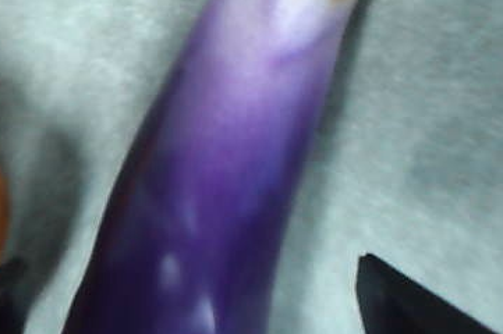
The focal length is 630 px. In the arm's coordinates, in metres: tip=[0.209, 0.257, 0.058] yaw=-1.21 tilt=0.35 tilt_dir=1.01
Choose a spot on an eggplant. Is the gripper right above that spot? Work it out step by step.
Eggplant: at (208, 198)
Going straight down, the gripper lands at: (195, 276)
Gap right in the image ≈ 0.005 m
Gap up in the image ≈ 0.018 m
Image right, in the arm's axes = (cos(yaw), sin(yaw)) = (cos(-1.21), sin(-1.21)) = (0.353, -0.936)
Image up, in the arm's axes = (-sin(yaw), cos(yaw)) = (0.936, 0.353)
Move = gap right * image right + gap up * image up = 0.005 * (0.353, -0.936) + 0.018 * (0.936, 0.353) = (0.019, 0.002) m
Target = tip + move = (0.209, 0.257) + (0.019, 0.002) = (0.228, 0.259) m
Length of the move = sqrt(0.019^2 + 0.002^2) = 0.019 m
Lined up (within 0.02 m)? 0.019 < 0.02, so yes
